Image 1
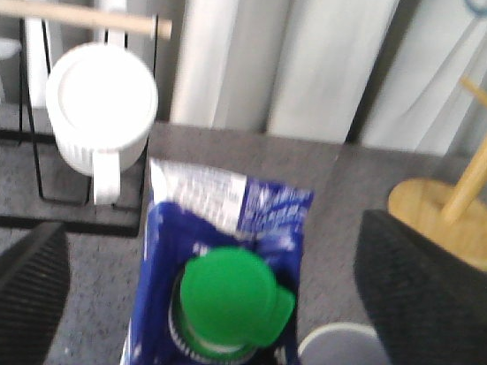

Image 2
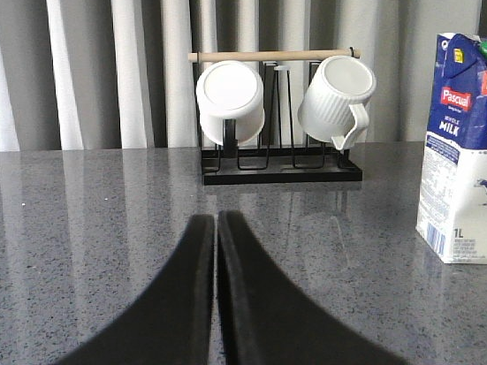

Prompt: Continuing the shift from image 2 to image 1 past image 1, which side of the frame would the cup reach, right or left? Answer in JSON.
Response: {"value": "left"}

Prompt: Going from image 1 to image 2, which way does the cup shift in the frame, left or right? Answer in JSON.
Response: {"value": "right"}

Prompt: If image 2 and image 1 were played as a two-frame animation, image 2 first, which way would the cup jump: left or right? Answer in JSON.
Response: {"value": "left"}

